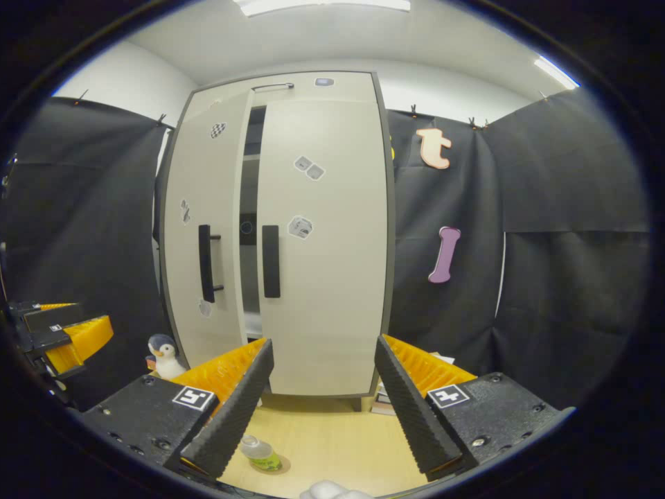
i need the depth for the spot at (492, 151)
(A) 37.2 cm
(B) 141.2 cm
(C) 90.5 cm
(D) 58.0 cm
(C)
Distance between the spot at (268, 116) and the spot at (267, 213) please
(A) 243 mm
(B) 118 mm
(A)
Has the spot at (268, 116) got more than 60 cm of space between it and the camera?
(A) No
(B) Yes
(A)
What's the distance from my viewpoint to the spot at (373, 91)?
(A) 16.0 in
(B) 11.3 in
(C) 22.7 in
(A)
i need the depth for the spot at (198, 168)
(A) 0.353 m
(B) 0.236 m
(A)
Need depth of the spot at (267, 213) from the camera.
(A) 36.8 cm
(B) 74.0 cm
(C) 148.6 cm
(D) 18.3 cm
(A)
